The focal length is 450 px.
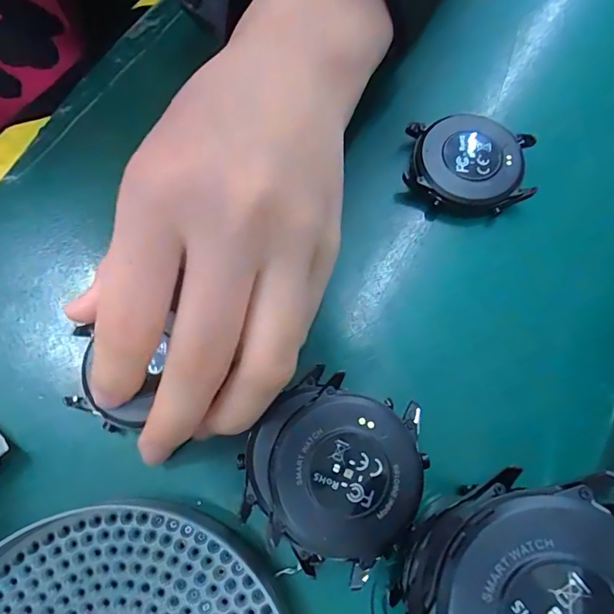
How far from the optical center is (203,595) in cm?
13.9

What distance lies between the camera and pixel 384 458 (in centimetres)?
13.1

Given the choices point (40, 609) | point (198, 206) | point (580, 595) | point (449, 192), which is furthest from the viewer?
point (449, 192)

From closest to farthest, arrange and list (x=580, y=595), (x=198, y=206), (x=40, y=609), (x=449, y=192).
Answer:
(x=580, y=595) → (x=198, y=206) → (x=40, y=609) → (x=449, y=192)

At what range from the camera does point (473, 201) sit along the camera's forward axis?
175 mm

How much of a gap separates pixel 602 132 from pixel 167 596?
478 mm

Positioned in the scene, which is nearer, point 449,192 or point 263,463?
point 263,463

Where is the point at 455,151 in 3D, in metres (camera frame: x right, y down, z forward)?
(0.062, -0.065, 0.188)

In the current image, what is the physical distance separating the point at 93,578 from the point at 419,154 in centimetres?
19.3

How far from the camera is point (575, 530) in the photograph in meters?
0.08

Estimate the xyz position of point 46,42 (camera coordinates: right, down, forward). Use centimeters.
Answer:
(-13.1, -13.2, 22.6)

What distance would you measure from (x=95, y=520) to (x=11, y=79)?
0.20m

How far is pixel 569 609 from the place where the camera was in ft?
0.26

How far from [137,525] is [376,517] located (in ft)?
0.25

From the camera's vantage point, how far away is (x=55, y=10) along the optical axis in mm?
226

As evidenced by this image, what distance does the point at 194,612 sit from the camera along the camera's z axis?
138mm

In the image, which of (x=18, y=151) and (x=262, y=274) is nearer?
(x=262, y=274)

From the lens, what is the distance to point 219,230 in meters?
0.12

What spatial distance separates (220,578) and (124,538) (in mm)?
33

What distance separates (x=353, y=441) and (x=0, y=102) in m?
0.23

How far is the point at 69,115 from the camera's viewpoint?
0.20 meters

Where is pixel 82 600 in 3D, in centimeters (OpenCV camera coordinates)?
(-6.9, 9.1, 13.9)

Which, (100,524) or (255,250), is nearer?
(255,250)
